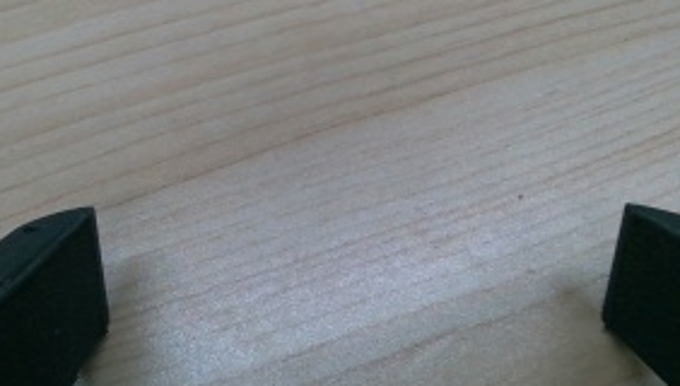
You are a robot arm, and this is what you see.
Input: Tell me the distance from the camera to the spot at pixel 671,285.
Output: 91 millimetres
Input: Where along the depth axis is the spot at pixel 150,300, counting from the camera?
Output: 130 millimetres
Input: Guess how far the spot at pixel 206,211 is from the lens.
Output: 142 millimetres
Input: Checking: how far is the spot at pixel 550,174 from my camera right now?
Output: 153 millimetres
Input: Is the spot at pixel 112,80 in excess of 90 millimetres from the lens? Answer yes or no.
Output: Yes
